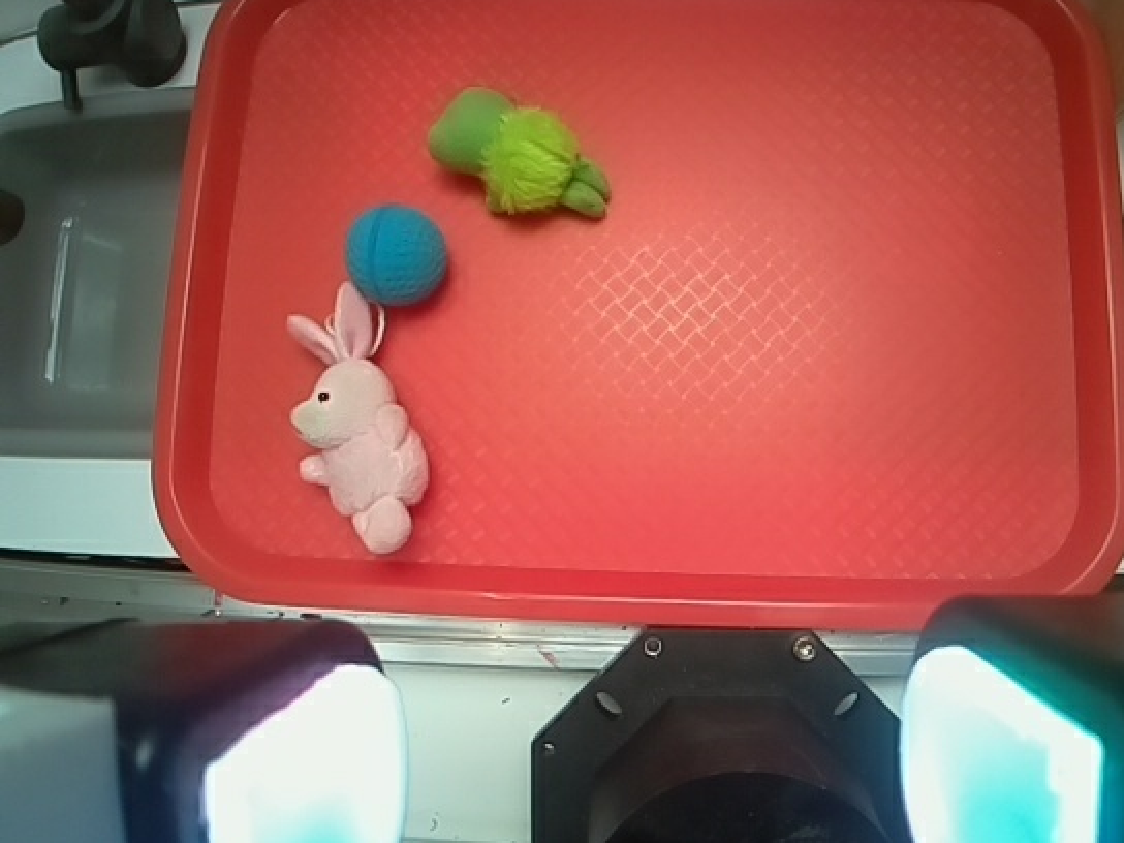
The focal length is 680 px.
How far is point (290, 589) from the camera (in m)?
0.290
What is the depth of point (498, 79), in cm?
32.5
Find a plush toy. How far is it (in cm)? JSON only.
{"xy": [523, 153], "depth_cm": 29.7}
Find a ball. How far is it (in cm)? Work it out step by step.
Location: (395, 255)
Edge pixels: (346, 256), (447, 256)
Size in pixels = 447 − 346 = 101 px
True size ≈ 4.3 cm
Depth = focal length × true size / size in pixels = 680 × 4.3 / 101 = 29.0 cm
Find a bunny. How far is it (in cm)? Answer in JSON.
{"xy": [358, 430], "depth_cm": 28.6}
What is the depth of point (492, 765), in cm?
30.8
